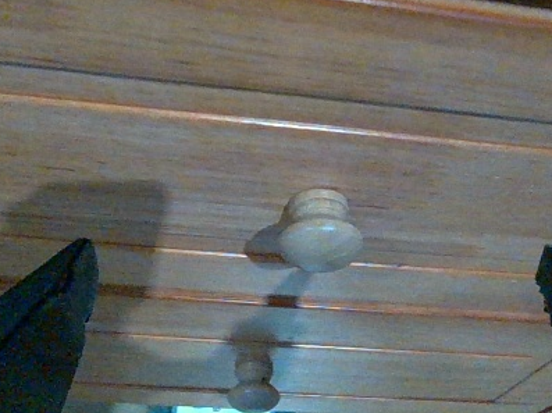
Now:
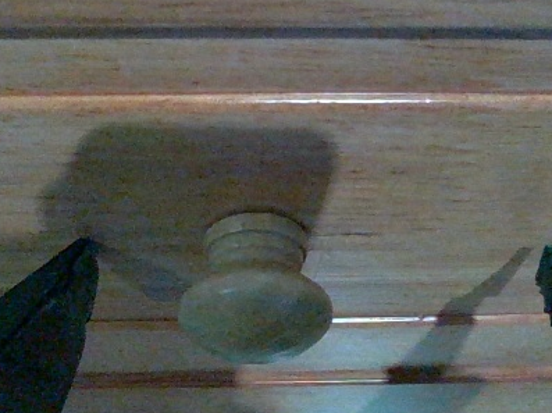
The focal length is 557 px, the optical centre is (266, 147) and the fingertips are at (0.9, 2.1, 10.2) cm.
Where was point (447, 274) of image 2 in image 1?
[420, 237]
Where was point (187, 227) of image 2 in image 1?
[281, 193]
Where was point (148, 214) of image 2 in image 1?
[263, 183]
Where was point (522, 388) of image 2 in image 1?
[448, 323]
